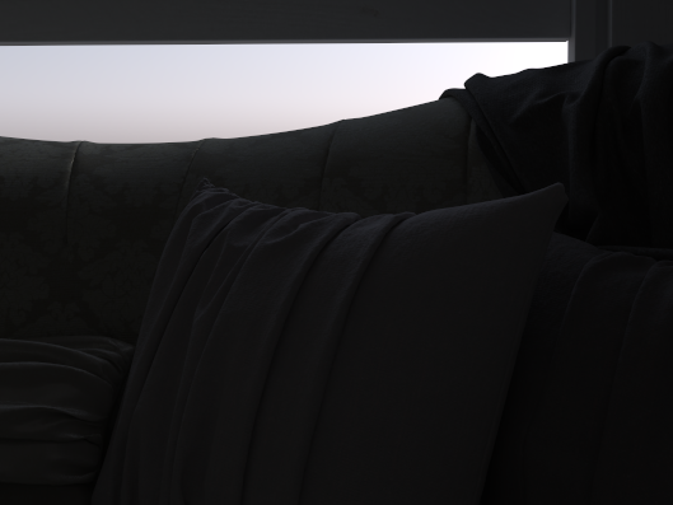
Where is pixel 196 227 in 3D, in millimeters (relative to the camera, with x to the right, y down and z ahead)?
(-175, -32, 1406)

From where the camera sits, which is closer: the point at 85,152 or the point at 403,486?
the point at 403,486

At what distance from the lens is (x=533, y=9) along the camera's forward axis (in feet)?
7.05

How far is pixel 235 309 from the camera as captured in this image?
125 cm

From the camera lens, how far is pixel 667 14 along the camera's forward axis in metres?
2.05

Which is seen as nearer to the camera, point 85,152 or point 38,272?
point 38,272

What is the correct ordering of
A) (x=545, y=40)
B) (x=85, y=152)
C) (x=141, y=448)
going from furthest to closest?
1. (x=545, y=40)
2. (x=85, y=152)
3. (x=141, y=448)

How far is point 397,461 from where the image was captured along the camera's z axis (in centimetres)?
114

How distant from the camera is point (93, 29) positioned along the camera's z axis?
221cm

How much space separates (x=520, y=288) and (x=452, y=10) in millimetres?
1080

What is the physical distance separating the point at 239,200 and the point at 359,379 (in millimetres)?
375

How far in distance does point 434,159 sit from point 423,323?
1.47ft

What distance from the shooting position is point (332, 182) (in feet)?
5.21

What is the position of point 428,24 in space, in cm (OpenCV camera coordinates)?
(18, -44, 217)

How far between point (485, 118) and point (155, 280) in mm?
511

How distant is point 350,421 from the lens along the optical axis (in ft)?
3.77

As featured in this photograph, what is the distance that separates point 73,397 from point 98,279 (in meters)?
0.21

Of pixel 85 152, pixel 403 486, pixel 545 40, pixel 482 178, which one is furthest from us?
pixel 545 40

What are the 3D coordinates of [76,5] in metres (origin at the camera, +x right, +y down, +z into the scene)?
(-0.51, -0.49, 2.21)

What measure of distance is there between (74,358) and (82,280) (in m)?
0.16

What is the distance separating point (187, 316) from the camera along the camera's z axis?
4.39 feet

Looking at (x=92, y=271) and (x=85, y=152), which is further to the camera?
(x=85, y=152)

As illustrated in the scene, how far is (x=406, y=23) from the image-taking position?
2.17m
